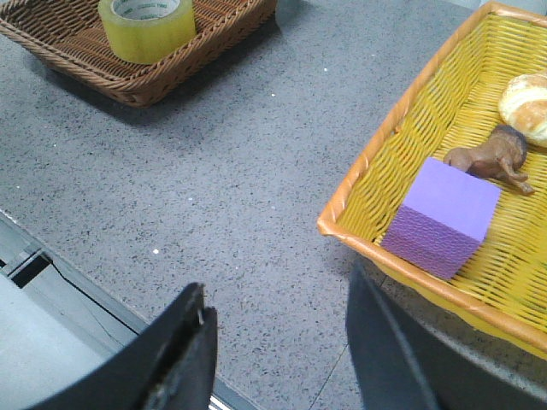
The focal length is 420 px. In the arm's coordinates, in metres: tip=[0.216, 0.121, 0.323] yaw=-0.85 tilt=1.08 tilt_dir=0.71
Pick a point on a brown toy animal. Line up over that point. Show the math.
Brown toy animal: at (498, 157)
Where the gripper would land: below the image
Offset right in the image: about 0.208 m
Offset up in the image: about 0.231 m
Image right, in the arm's axes = (cos(yaw), sin(yaw)) = (cos(-0.85), sin(-0.85)) = (0.660, -0.751)
Image up, in the arm's axes = (-sin(yaw), cos(yaw)) = (0.751, 0.660)
Move = offset right * image right + offset up * image up = 0.208 * (0.660, -0.751) + 0.231 * (0.751, 0.660) = (0.311, -0.004) m
Goal = tip + move = (0.216, 0.121) + (0.311, -0.004) = (0.527, 0.117) m
Distance to move = sqrt(0.311^2 + (-0.004)^2) = 0.311 m
Lined up to begin with (within 0.02 m)? 0.311 >= 0.02, so no
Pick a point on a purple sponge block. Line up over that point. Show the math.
Purple sponge block: at (439, 225)
Where the gripper would land: below the image
Offset right in the image: about 0.117 m
Offset up in the image: about 0.129 m
Image right, in the arm's axes = (cos(yaw), sin(yaw)) = (cos(-0.85), sin(-0.85)) = (0.660, -0.751)
Image up, in the arm's axes = (-sin(yaw), cos(yaw)) = (0.751, 0.660)
Move = offset right * image right + offset up * image up = 0.117 * (0.660, -0.751) + 0.129 * (0.751, 0.660) = (0.174, -0.003) m
Goal = tip + move = (0.216, 0.121) + (0.174, -0.003) = (0.390, 0.118) m
Distance to move = sqrt(0.174^2 + (-0.003)^2) = 0.174 m
Lined up to begin with (within 0.02 m)? 0.174 >= 0.02, so no
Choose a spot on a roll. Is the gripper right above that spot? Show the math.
Roll: at (145, 30)
Where the gripper would land: below the image
Offset right in the image: about -0.142 m
Offset up in the image: about 0.404 m
Image right, in the arm's axes = (cos(yaw), sin(yaw)) = (cos(-0.85), sin(-0.85)) = (0.660, -0.751)
Image up, in the arm's axes = (-sin(yaw), cos(yaw)) = (0.751, 0.660)
Move = offset right * image right + offset up * image up = -0.142 * (0.660, -0.751) + 0.404 * (0.751, 0.660) = (0.210, 0.373) m
Goal = tip + move = (0.216, 0.121) + (0.210, 0.373) = (0.426, 0.494) m
Distance to move = sqrt(0.210^2 + 0.373^2) = 0.428 m
Lined up (within 0.02 m)? 0.428 >= 0.02, so no
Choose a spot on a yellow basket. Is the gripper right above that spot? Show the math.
Yellow basket: at (447, 110)
Where the gripper would land: below the image
Offset right in the image: about 0.186 m
Offset up in the image: about 0.310 m
Image right, in the arm's axes = (cos(yaw), sin(yaw)) = (cos(-0.85), sin(-0.85)) = (0.660, -0.751)
Image up, in the arm's axes = (-sin(yaw), cos(yaw)) = (0.751, 0.660)
Move = offset right * image right + offset up * image up = 0.186 * (0.660, -0.751) + 0.310 * (0.751, 0.660) = (0.356, 0.065) m
Goal = tip + move = (0.216, 0.121) + (0.356, 0.065) = (0.572, 0.186) m
Distance to move = sqrt(0.356^2 + 0.065^2) = 0.362 m
Lined up (within 0.02 m)? 0.362 >= 0.02, so no
